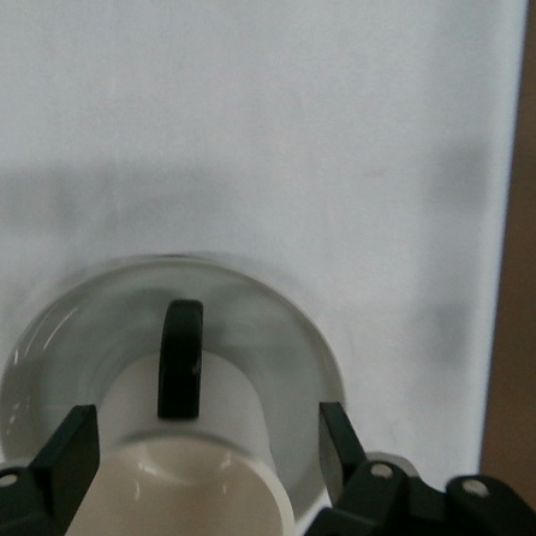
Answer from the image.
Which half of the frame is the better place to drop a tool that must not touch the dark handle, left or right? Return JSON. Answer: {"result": "right"}
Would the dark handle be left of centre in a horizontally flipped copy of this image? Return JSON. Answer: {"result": "no"}
